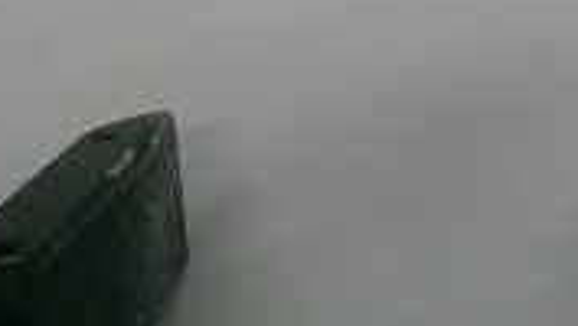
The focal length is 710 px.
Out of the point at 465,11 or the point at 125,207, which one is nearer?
the point at 125,207

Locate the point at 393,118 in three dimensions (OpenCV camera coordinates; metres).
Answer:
(0.017, -0.007, 0.115)

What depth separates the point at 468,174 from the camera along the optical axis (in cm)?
11.0

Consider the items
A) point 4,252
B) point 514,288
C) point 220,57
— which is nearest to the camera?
point 4,252

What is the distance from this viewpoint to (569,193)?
0.107m

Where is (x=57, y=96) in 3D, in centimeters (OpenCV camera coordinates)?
(-3.8, -1.1, 12.4)

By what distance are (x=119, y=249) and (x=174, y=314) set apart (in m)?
0.031

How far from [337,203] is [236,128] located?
0.069ft

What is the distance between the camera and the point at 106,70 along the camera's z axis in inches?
4.94

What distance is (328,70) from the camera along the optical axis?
0.395 ft

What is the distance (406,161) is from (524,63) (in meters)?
0.027

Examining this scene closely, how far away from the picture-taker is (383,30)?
12.2 centimetres

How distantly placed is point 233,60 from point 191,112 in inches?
0.46

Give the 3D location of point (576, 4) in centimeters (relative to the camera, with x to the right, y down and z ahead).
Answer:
(5.2, -2.8, 12.0)

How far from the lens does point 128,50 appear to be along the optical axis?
0.415 ft

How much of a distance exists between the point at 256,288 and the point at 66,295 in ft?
0.139

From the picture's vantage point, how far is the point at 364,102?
0.117 meters

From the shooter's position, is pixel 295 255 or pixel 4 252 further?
pixel 295 255

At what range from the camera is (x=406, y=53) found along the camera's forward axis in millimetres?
120

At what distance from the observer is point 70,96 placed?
0.407 feet

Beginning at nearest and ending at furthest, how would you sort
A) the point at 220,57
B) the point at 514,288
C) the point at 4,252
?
1. the point at 4,252
2. the point at 514,288
3. the point at 220,57

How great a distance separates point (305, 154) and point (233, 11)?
0.031 metres
